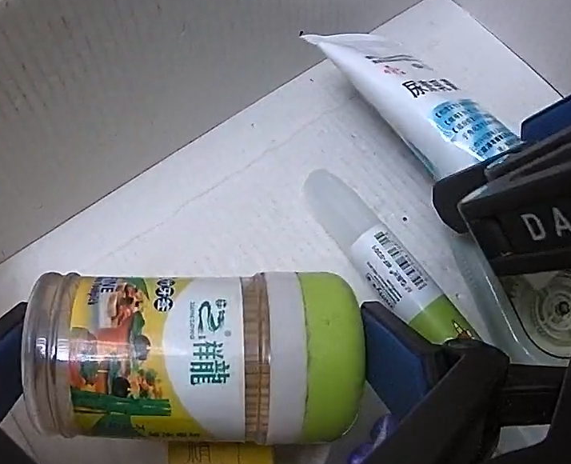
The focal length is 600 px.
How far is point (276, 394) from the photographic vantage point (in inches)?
5.13

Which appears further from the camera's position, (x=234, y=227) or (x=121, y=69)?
(x=234, y=227)

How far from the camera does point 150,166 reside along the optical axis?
0.242 meters

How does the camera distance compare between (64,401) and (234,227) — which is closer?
(64,401)

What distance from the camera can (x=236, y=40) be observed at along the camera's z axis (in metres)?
0.219

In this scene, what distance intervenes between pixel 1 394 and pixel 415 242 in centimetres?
16.5

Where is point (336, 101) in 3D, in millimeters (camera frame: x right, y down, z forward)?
(23, -57, 259)

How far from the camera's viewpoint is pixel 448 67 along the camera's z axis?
0.268 m

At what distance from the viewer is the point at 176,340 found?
129mm

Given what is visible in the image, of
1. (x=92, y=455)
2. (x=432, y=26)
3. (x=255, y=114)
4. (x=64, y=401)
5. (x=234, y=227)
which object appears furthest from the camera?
(x=432, y=26)

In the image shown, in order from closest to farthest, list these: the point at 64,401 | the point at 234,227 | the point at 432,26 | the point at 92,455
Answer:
1. the point at 64,401
2. the point at 92,455
3. the point at 234,227
4. the point at 432,26

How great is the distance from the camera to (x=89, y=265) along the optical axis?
0.745ft

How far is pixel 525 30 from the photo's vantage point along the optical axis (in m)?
0.256

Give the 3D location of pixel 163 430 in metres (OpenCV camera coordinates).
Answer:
(-0.027, 0.046, 0.131)

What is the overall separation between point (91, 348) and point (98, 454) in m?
0.084

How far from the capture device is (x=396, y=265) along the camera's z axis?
20.4 centimetres

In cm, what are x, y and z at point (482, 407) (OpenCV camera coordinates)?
(3.1, 2.7, 8.6)

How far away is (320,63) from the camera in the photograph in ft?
0.878

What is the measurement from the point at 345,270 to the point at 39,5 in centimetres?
14.3

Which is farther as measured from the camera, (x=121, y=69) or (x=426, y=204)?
(x=426, y=204)

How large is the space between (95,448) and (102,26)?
0.463 ft

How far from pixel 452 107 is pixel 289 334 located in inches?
4.24

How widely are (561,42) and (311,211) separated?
5.44 inches
